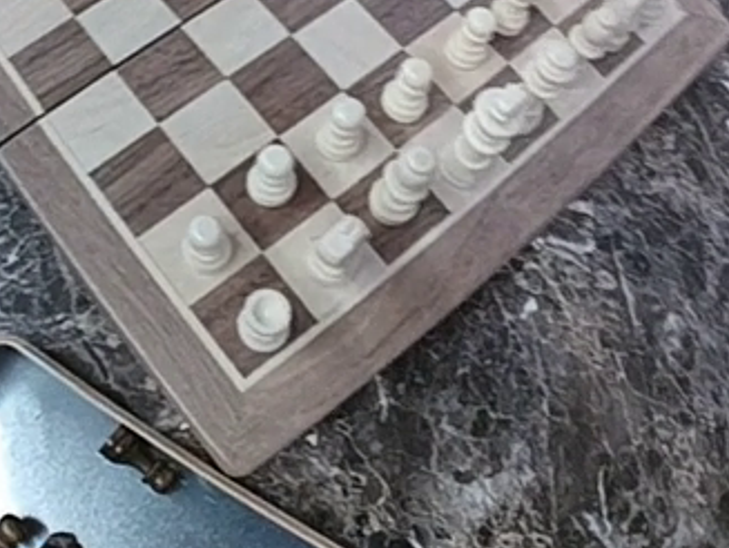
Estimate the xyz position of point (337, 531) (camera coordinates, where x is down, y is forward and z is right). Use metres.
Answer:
(0.091, 0.262, -0.007)

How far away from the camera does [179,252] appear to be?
0.249 meters

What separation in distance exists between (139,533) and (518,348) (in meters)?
0.153

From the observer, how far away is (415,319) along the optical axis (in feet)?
0.848

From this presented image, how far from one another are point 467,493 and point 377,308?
0.256ft

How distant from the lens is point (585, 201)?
309 mm

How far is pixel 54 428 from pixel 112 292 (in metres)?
0.056

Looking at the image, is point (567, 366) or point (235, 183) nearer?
point (235, 183)

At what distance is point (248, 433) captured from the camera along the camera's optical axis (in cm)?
24.0

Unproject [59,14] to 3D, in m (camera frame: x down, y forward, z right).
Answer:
(-0.099, 0.262, -0.115)

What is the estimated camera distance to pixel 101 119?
0.255 metres

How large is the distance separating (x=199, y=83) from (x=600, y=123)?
15.6 cm

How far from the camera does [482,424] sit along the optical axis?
0.916ft

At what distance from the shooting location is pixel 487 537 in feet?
0.884

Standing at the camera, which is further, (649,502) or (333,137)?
(649,502)

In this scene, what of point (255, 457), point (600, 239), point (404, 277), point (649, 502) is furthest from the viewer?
point (600, 239)

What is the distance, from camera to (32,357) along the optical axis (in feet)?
0.795

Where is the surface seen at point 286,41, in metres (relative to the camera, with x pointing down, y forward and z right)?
(-0.087, 0.275, -0.028)

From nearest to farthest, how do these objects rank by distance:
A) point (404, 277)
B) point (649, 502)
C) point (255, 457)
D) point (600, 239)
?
point (255, 457) → point (404, 277) → point (649, 502) → point (600, 239)

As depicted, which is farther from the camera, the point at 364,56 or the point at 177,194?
the point at 364,56

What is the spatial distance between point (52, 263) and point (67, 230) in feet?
0.093

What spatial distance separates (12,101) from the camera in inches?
9.88

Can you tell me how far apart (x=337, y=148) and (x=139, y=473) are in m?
0.132
